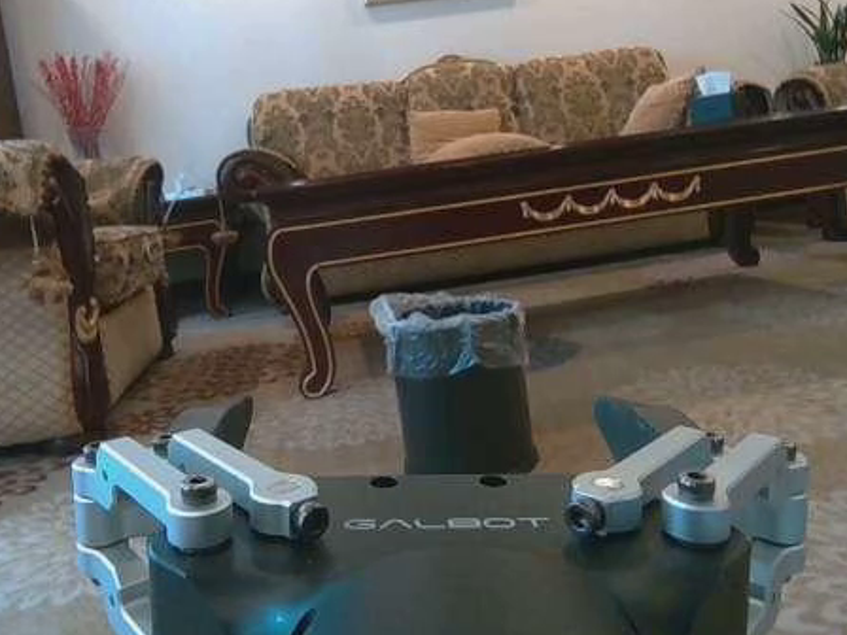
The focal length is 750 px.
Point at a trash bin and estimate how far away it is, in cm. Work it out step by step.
Pixel: (458, 348)
Endpoints: (398, 389), (524, 375)
Span in the image = √((524 - 398)² + (389 - 375)²) = 127 px
True span ≈ 20.2 cm
Depth = focal length × true span / span in the image = 750 × 20.2 / 127 = 119.3 cm
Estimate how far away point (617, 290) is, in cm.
253.6
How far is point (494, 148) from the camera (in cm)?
297.7
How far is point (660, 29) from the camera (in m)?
3.98
